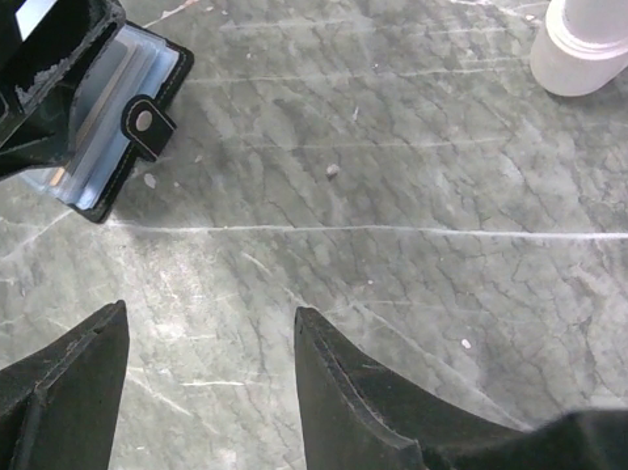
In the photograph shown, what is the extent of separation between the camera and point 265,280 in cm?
27.4

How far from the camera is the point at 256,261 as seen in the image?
276 mm

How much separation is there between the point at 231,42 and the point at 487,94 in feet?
0.418

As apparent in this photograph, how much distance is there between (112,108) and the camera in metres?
0.282

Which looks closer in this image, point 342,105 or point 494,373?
point 494,373

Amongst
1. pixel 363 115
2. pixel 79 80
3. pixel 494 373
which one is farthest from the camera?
pixel 363 115

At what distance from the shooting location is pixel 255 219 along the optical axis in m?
0.279

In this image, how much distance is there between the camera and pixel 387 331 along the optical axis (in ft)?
0.863

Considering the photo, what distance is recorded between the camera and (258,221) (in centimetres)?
27.9

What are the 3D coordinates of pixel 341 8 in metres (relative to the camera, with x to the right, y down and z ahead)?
(0.013, -0.112, 0.287)

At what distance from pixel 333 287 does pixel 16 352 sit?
0.177 meters

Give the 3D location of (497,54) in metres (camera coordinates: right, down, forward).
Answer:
(0.081, -0.081, 0.273)

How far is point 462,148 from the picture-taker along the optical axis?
0.269 m

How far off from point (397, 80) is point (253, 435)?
181 mm

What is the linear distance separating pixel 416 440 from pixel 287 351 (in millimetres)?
207

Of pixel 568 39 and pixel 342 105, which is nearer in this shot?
pixel 568 39

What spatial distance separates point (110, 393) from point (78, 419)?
2.6 cm

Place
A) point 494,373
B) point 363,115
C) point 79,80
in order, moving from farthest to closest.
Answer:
point 363,115, point 494,373, point 79,80

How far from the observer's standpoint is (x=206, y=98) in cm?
29.2

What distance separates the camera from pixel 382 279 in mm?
266

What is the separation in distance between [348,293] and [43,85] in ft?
0.514

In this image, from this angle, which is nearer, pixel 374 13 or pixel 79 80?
pixel 79 80

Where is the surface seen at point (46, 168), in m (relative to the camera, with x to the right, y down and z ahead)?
(-0.132, -0.033, 0.267)
